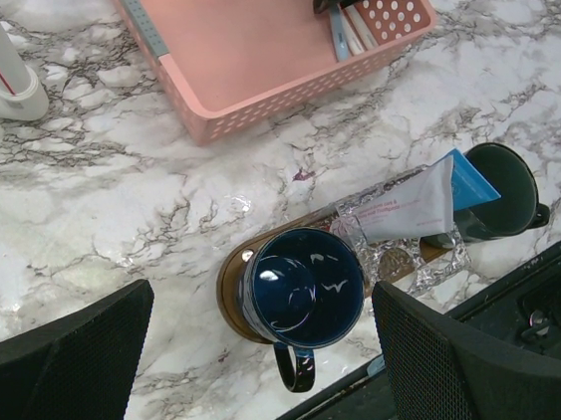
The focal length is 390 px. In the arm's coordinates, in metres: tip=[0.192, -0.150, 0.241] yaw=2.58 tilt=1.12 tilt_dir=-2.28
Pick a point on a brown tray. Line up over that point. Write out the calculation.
Brown tray: pixel (232, 267)
Going straight down, the gripper lands at: (197, 311)
Error right in the picture ≈ 0.026 m
Error up in the picture ≈ 0.039 m
Picture right, in the arm's axes = (cos(yaw), sin(yaw)) = (cos(2.58), sin(2.58)) = (-0.846, 0.533)
Picture up, in the arm's axes = (-sin(yaw), cos(yaw)) = (-0.533, -0.846)
Move = error right × picture right + error up × picture up = 0.026 × (-0.846, 0.533) + 0.039 × (-0.533, -0.846) = (-0.043, -0.019) m
Target = tip + move = (0.192, -0.150) + (-0.043, -0.019) = (0.149, -0.169) m
Length of the move = √((-0.043)² + (-0.019)²) = 0.047 m
Lined up before moving (within 0.02 m)? 0.047 ≥ 0.02, so no
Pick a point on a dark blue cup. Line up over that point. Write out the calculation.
Dark blue cup: pixel (301, 285)
Going straight down, the gripper lands at: (197, 311)
Error right in the picture ≈ 0.087 m
Error up in the picture ≈ 0.024 m
Picture right, in the arm's axes = (cos(yaw), sin(yaw)) = (cos(2.58), sin(2.58)) = (-0.846, 0.533)
Picture up, in the arm's axes = (-sin(yaw), cos(yaw)) = (-0.533, -0.846)
Move = error right × picture right + error up × picture up = 0.087 × (-0.846, 0.533) + 0.024 × (-0.533, -0.846) = (-0.086, 0.026) m
Target = tip + move = (0.192, -0.150) + (-0.086, 0.026) = (0.106, -0.124) m
Length of the move = √((-0.086)² + 0.026²) = 0.090 m
Lined up before moving (within 0.02 m)? 0.090 ≥ 0.02, so no
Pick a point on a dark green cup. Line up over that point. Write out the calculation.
Dark green cup: pixel (518, 212)
Going straight down, the gripper lands at: (197, 311)
Error right in the picture ≈ 0.286 m
Error up in the picture ≈ 0.094 m
Picture right, in the arm's axes = (cos(yaw), sin(yaw)) = (cos(2.58), sin(2.58)) = (-0.846, 0.533)
Picture up, in the arm's axes = (-sin(yaw), cos(yaw)) = (-0.533, -0.846)
Move = error right × picture right + error up × picture up = 0.286 × (-0.846, 0.533) + 0.094 × (-0.533, -0.846) = (-0.292, 0.073) m
Target = tip + move = (0.192, -0.150) + (-0.292, 0.073) = (-0.100, -0.077) m
Length of the move = √((-0.292)² + 0.073²) = 0.301 m
Lined up before moving (within 0.02 m)? 0.301 ≥ 0.02, so no
